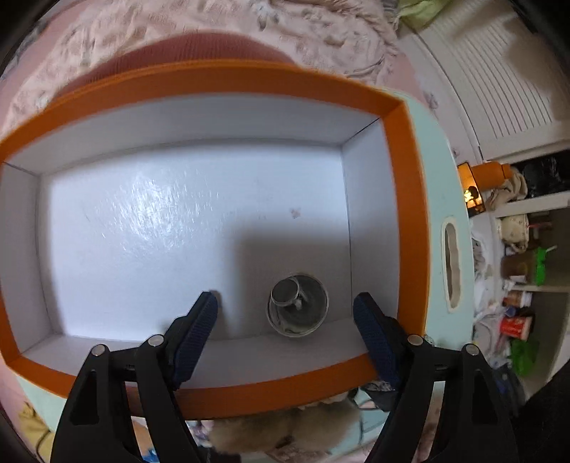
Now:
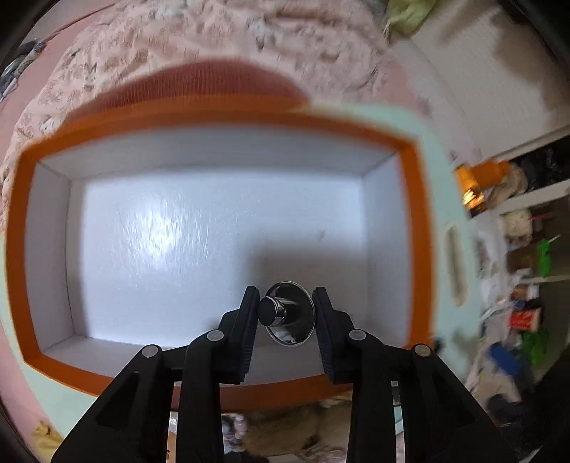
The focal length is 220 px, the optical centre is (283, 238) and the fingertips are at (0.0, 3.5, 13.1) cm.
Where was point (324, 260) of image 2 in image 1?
[305, 246]
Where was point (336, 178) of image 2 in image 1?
[315, 151]
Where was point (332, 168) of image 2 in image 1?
[313, 139]
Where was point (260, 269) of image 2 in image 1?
[235, 256]
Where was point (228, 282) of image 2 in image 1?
[202, 271]
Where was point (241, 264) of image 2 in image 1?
[216, 251]
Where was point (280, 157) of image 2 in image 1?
[267, 130]
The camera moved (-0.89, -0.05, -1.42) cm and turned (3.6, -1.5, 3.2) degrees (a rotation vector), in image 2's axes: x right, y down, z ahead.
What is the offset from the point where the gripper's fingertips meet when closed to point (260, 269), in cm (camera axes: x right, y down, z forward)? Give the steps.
In image 1: (235, 256)
Lens distortion: small
Without the rotation = (235, 256) rotated by (-3.6, 1.5, -3.2) degrees = (242, 272)
Shift in x = 242 - 260 = -18 px
Pixels from centre = 242 - 283 = -41 px
Depth = (focal length × move right - pixels from centre × move ahead) / shift = (220 × (-0.89) - (-41) × (-1.42)) / (-18) = (-195.8 - 58.22) / (-18) = -254.02 / (-18) = 14.1 cm
Right of the camera = (x - centre x) × depth / focal length = (260 - 283) × 14.1 / 220 = -1.5 cm
Down from the camera = (y - centre y) × depth / focal length = (269 - 238) × 14.1 / 220 = 2.0 cm
Offset = (right, down, depth) - fingertips = (-1.5, 2.0, 14.1) - (0.0, 3.5, 13.1) = (-1.5, -1.5, 1.0) cm
Between the fingers? maybe
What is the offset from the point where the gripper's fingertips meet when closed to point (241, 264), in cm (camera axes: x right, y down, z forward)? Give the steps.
In image 1: (216, 251)
Lens distortion: too large to triangulate
Estimated depth ≈ 14.3 cm
Right of the camera = (x - centre x) × depth / focal length = (241 - 283) × 14.3 / 220 = -2.7 cm
Down from the camera = (y - centre y) × depth / focal length = (264 - 238) × 14.3 / 220 = 1.7 cm
Offset = (right, down, depth) - fingertips = (-2.7, 1.7, 14.3) - (0.0, 3.5, 13.1) = (-2.7, -1.8, 1.2) cm
Between the fingers? no
